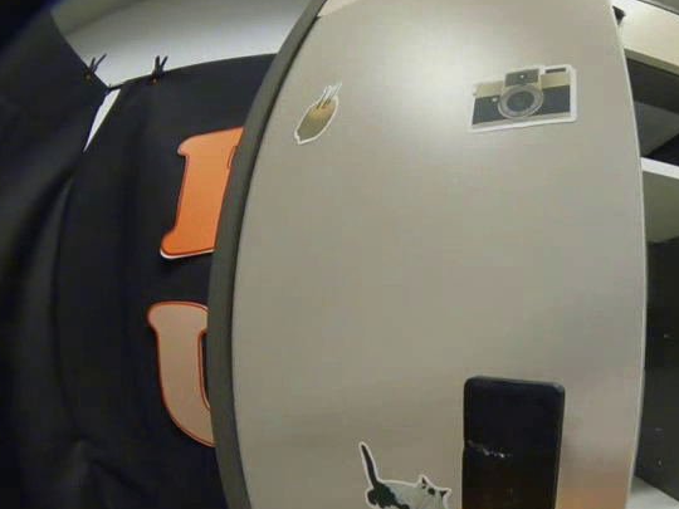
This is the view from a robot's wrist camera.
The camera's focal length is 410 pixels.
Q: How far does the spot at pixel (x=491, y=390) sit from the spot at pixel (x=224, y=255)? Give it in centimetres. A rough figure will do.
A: 14 centimeters
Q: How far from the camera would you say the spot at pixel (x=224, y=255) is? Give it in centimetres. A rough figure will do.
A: 19 centimeters
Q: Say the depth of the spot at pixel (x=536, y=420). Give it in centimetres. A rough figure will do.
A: 8 centimeters
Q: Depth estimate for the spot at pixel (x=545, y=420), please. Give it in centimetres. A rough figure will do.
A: 8 centimeters
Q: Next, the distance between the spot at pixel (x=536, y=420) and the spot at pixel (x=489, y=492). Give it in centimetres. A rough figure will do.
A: 3 centimeters
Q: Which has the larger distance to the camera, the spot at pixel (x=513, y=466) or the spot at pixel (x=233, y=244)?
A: the spot at pixel (x=233, y=244)
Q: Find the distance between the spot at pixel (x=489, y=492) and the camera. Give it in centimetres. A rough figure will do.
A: 8 centimeters
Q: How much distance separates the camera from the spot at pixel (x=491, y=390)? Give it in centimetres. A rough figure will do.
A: 9 centimeters
